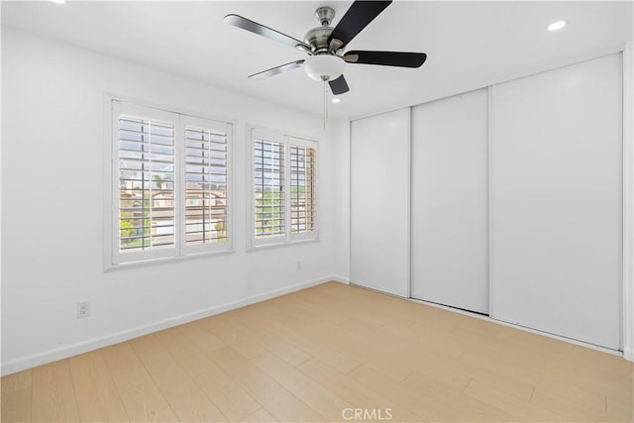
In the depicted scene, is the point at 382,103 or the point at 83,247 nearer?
the point at 83,247

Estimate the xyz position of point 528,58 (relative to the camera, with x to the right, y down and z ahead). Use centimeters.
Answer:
(184, -133, 256)

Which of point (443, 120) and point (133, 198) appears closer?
point (133, 198)

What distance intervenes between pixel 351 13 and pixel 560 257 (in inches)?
108

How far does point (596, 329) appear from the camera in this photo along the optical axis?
2502 mm

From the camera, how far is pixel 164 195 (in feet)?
9.30

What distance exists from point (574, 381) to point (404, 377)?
1.16 meters

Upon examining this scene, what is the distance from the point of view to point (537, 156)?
2770 millimetres

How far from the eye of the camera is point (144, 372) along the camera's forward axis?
215cm

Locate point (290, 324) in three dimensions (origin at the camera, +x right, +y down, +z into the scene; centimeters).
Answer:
(-27, 116, 303)

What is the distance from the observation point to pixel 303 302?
144 inches

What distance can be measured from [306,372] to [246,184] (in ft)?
7.06

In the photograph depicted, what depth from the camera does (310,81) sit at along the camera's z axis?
306 cm

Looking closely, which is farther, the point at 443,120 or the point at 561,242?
the point at 443,120

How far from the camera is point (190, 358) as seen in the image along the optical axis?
2359 millimetres

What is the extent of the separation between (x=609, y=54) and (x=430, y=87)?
142cm

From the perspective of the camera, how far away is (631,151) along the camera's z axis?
2.29m

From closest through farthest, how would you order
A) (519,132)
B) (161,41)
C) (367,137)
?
(161,41)
(519,132)
(367,137)

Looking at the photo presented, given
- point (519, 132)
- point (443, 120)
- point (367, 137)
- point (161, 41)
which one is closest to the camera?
point (161, 41)

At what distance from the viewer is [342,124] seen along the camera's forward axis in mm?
4492

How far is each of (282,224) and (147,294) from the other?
1.73 m

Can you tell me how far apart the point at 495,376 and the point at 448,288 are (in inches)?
55.6

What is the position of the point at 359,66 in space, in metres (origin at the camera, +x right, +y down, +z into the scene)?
(0.39, -1.32, 2.69)
